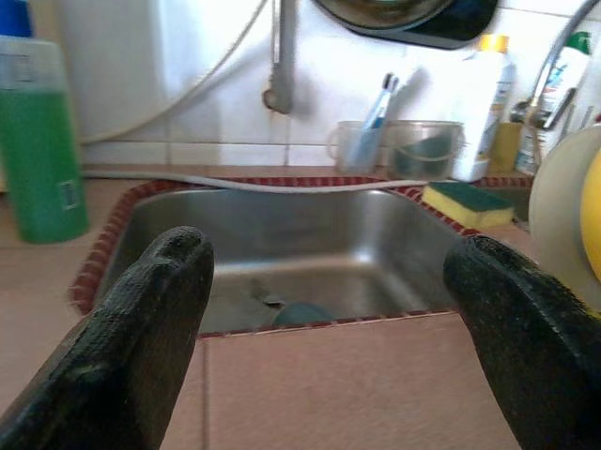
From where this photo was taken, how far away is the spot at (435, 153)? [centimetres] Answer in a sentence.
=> The distance from the camera to the spot at (435, 153) is 57.0 centimetres.
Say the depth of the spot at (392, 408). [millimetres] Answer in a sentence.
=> The estimated depth of the spot at (392, 408) from the camera is 212 millimetres.
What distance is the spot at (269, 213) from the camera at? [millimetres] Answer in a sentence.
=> The spot at (269, 213) is at a depth of 571 millimetres.
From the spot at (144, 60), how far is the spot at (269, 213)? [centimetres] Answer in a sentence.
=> The direct distance between the spot at (144, 60) and the spot at (269, 213) works out to 27.5 centimetres.
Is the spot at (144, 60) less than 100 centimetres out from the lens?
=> yes
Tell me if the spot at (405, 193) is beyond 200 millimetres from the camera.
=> yes
